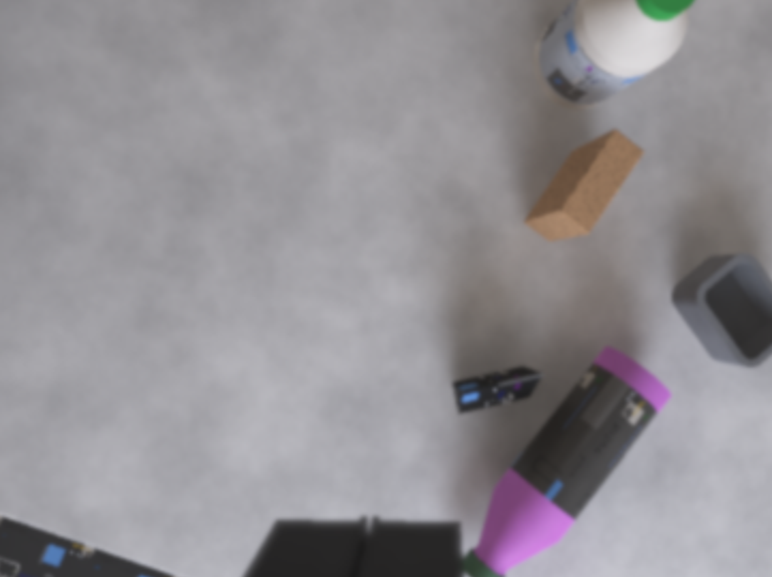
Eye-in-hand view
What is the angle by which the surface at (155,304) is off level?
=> 0°
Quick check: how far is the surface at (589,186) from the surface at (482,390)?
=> 6 inches
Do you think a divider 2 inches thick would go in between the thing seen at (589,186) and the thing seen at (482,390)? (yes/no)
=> yes
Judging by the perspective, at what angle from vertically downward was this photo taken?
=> 5°
